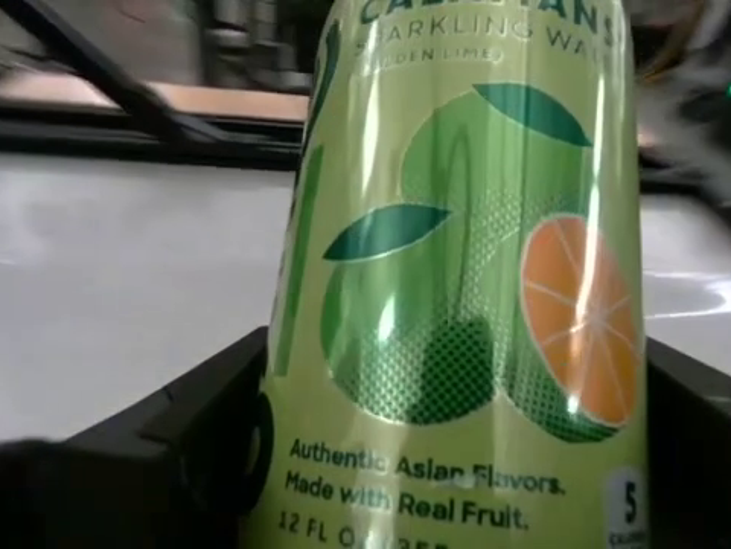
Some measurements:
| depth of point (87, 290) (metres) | 0.36 |
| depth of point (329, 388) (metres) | 0.07 |
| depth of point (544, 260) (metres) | 0.07 |
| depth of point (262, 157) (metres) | 0.53 |
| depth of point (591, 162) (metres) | 0.07 |
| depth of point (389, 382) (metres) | 0.06 |
